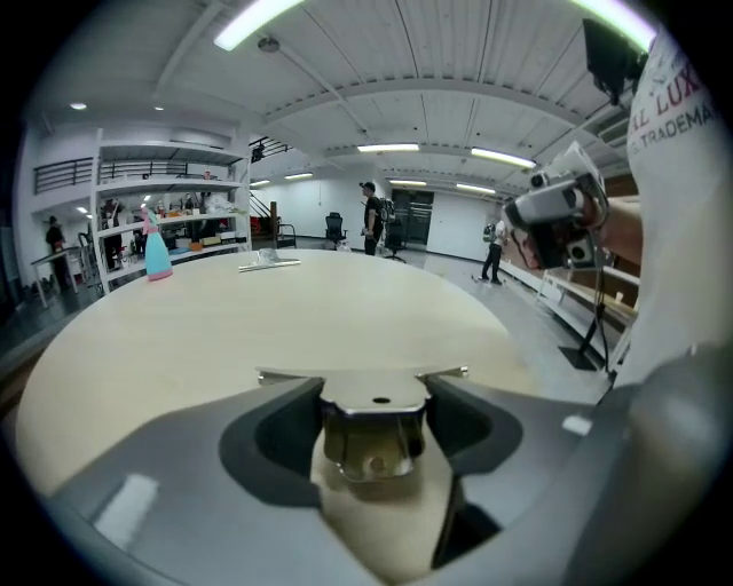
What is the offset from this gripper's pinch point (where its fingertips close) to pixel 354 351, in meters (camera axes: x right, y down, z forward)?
(-0.023, 0.012, 0.074)

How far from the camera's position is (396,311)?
27.9 centimetres

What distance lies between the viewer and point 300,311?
255mm

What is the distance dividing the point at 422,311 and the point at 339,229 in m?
4.516

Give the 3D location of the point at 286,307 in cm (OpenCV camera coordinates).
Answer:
(-13.2, 2.4, 26.6)

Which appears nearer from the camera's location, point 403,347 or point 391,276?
point 403,347

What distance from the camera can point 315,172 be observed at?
433.9cm

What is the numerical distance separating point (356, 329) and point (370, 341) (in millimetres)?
31

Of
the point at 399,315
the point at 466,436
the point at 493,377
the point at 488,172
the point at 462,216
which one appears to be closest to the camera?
the point at 466,436

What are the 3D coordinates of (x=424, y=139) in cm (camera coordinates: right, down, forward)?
(108.1, -297.8, 259.6)

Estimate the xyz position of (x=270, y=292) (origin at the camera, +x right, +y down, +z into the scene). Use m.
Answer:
(-0.190, -0.001, 0.311)

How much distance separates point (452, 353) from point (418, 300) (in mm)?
152

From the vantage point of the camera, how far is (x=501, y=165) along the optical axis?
2720 millimetres

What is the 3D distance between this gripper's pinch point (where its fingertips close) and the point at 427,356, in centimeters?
9.5

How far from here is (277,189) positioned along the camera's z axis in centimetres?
468.2

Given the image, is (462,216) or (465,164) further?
(462,216)

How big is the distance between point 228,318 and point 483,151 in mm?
3640

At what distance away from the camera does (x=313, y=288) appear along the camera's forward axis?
34.4 cm

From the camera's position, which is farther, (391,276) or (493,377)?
(391,276)

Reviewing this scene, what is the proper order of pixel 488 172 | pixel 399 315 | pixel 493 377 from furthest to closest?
pixel 488 172
pixel 399 315
pixel 493 377

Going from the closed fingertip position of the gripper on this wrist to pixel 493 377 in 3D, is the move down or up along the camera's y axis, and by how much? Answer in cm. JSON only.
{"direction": "down", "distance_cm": 3.6}

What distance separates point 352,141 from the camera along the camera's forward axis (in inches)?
115.56

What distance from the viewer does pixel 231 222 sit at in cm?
204.0

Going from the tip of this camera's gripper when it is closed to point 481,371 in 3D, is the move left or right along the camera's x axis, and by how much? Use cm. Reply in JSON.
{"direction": "right", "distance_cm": 11.4}

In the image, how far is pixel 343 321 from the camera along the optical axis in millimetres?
244

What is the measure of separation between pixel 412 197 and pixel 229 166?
4.641m

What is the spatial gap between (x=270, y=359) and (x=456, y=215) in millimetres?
5862
